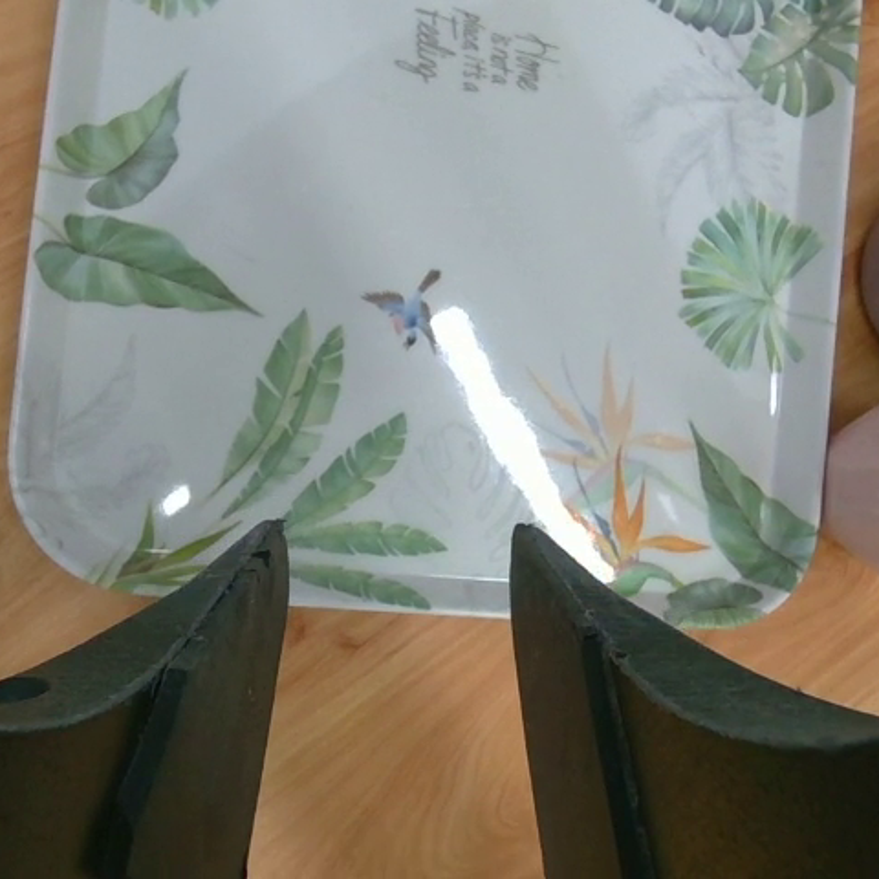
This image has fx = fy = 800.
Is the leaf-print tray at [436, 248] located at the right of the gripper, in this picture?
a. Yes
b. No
a. Yes
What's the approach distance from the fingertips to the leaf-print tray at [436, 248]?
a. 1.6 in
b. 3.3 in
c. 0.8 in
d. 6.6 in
d. 6.6 in
